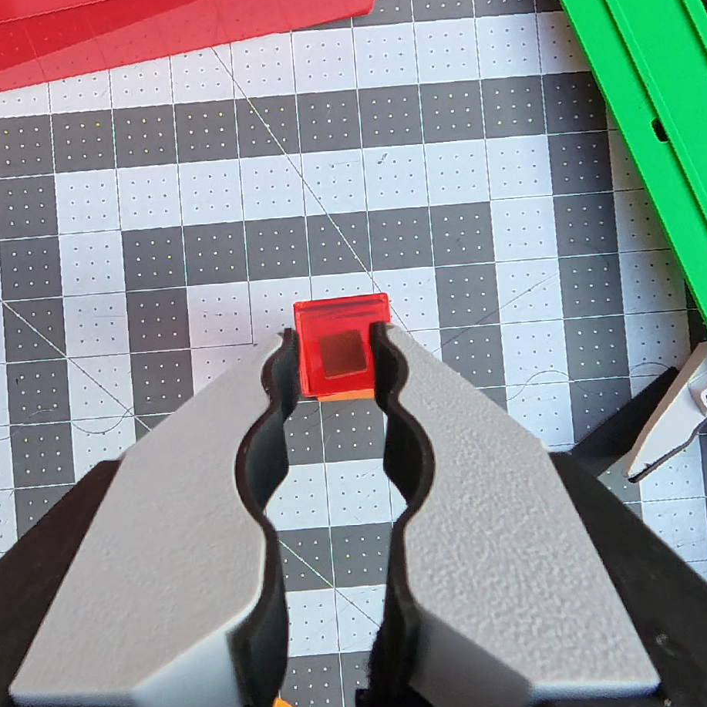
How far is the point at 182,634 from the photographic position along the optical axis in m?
0.07

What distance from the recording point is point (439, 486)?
89 millimetres

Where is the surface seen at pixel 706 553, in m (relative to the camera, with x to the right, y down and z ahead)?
(0.143, 0.083, 0.250)

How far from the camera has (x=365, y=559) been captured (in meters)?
0.25

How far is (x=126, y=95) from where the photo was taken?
10.42 inches

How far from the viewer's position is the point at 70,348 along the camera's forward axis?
0.25m

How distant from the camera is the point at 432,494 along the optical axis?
0.09 m

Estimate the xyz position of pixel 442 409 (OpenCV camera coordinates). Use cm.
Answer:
(1.5, 1.0, 10.5)

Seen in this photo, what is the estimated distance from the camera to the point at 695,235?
241mm

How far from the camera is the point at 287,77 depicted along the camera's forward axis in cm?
26.6

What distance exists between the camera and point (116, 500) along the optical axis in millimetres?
85

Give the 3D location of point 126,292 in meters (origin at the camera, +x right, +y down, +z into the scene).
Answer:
(-0.094, -0.024, 0.257)
